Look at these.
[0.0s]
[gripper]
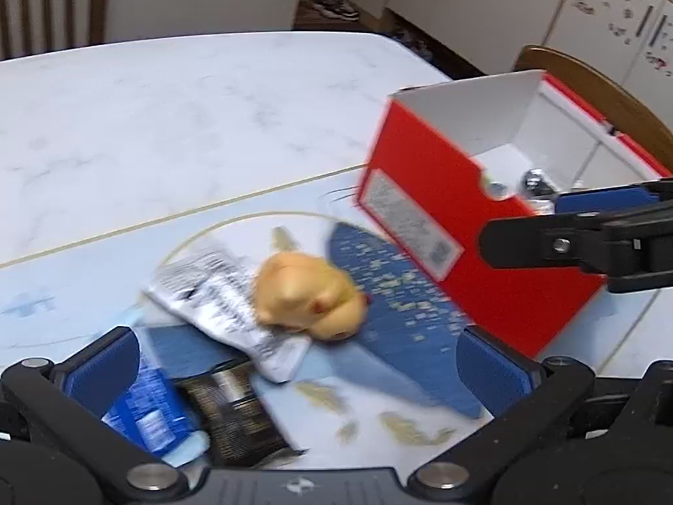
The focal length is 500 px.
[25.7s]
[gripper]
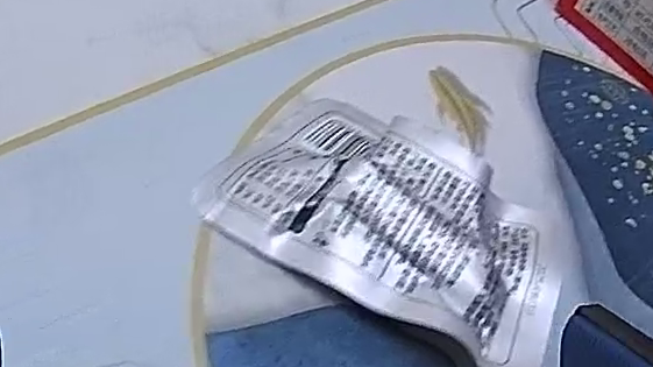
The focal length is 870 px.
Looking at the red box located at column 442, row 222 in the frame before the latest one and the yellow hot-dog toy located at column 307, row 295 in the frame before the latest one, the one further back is the red box.
